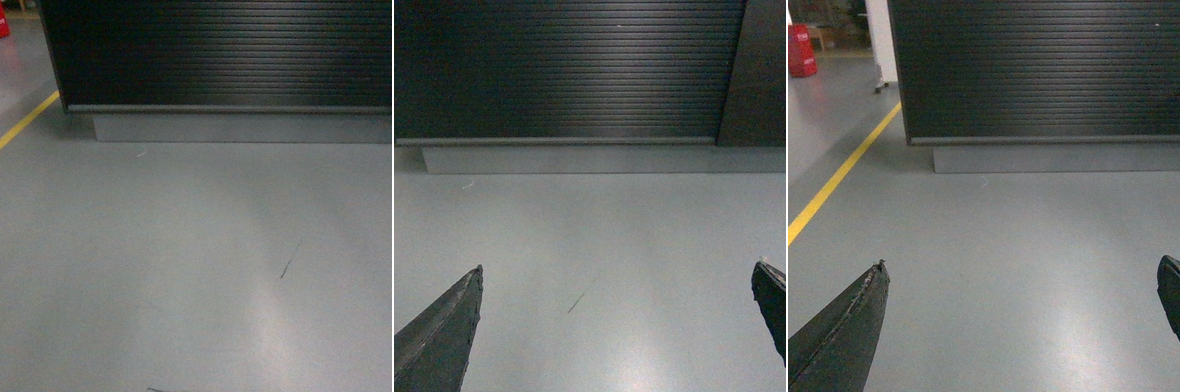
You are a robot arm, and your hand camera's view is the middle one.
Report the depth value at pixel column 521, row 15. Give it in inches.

45.8 inches or so.

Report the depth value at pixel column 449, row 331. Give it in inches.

3.0 inches or so.

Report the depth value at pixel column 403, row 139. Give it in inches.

55.4 inches or so.

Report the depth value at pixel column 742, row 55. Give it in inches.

47.3 inches or so.

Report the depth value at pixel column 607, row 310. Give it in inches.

31.8 inches or so.

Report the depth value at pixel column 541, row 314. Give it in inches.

31.3 inches or so.

